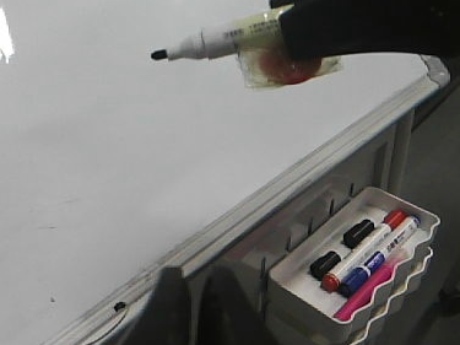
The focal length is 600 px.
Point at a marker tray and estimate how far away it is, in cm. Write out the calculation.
Location: (297, 298)
Edge pixels: (320, 228), (384, 302)
Span in pixels = sqrt((384 - 320)^2 + (302 - 228)^2) = 98 px
Physical span: about 9.6 cm
Distance = focal length * physical span / span in pixels = 600 * 9.6 / 98 = 58.8 cm
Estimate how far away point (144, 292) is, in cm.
34.1
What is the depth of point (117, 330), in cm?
32.4
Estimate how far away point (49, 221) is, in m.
0.33
